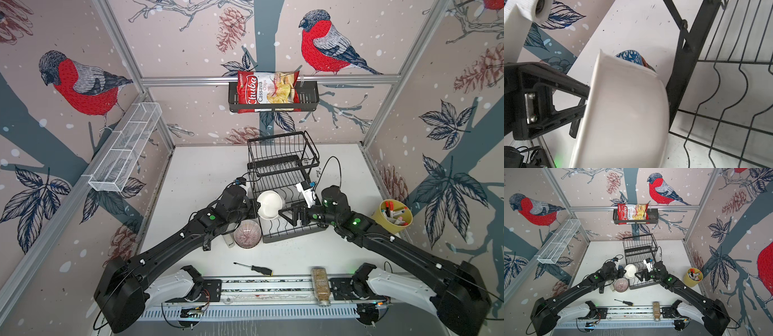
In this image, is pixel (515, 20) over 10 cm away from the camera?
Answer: Yes
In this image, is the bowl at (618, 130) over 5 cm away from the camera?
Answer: Yes
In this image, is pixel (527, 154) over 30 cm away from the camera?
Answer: Yes
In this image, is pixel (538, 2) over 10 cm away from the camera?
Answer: Yes
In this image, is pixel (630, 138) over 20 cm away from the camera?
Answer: No
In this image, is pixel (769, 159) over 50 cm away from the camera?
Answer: No
